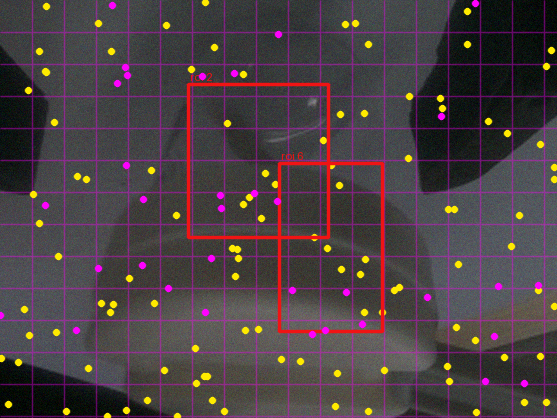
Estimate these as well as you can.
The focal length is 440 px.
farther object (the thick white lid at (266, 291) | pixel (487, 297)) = pixel (487, 297)
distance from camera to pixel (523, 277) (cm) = 26
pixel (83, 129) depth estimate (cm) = 20
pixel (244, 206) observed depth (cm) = 8
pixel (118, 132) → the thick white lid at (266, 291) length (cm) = 15
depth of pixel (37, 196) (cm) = 23
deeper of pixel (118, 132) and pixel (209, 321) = pixel (118, 132)
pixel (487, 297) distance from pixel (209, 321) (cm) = 26
